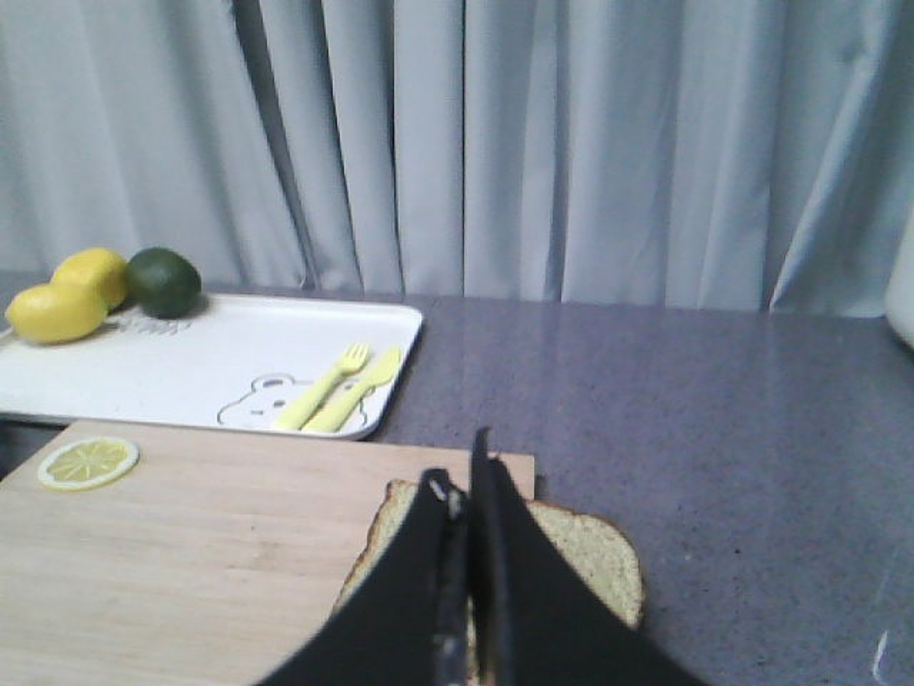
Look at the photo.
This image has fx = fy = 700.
> Measured from the camera, what are the coordinates of the bread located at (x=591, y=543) along x right, y down, z forward? Please use m.
0.074, 0.115, 0.376
